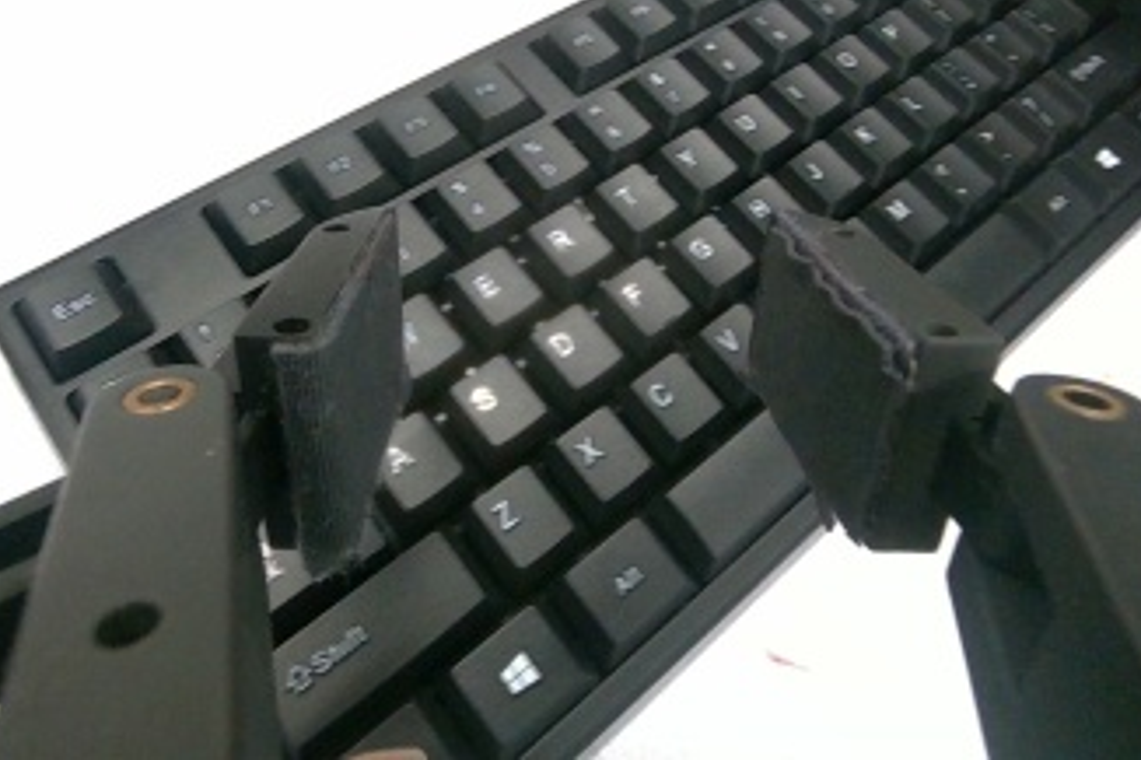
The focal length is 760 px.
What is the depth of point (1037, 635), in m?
0.066
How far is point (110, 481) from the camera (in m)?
0.065
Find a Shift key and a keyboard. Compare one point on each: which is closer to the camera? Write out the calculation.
Shift key: at (362, 649), depth ~ 11.9 cm
Keyboard: at (890, 75), depth ~ 19.0 cm
Comparison: 11.9 < 19.0
Answer: Shift key
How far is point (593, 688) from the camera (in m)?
0.125
